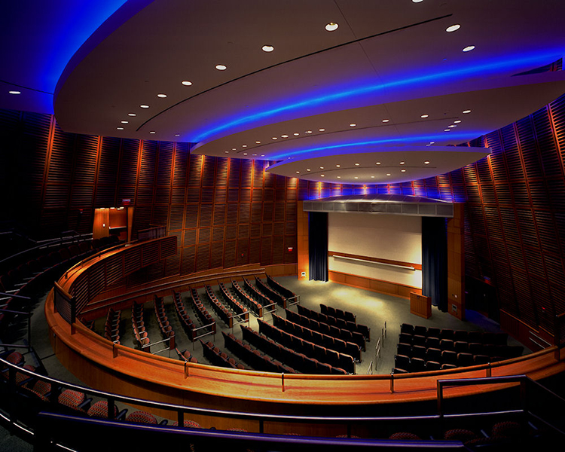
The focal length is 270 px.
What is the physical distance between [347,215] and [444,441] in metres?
14.9

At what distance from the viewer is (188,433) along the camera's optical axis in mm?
1084

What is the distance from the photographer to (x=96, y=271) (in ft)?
27.1

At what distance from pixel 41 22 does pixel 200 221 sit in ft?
35.6

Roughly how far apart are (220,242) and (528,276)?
519 inches

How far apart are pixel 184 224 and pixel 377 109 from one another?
11088 mm

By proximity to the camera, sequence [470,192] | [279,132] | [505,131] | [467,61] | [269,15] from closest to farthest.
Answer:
[269,15]
[467,61]
[279,132]
[505,131]
[470,192]

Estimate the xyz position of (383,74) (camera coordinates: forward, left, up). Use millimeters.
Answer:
(4387, -1649, 2471)

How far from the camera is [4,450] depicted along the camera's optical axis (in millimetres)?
2086

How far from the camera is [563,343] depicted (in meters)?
4.23

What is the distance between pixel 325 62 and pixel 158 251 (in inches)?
414

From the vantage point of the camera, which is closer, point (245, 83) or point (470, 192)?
point (245, 83)

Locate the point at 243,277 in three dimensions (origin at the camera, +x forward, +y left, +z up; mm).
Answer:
(14703, 2117, -2815)

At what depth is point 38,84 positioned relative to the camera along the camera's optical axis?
17.7ft

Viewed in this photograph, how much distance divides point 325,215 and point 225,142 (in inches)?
376

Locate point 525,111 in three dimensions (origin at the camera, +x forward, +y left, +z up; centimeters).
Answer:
(493, -444, 210)

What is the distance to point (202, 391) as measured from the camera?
3.98 metres

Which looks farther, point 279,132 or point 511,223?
point 511,223

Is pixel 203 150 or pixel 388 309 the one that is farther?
pixel 388 309

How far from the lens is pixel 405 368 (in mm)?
7340

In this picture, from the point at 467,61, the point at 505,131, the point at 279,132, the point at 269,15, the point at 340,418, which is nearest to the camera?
the point at 340,418

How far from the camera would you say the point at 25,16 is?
3.41m

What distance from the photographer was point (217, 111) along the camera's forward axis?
6.02 metres
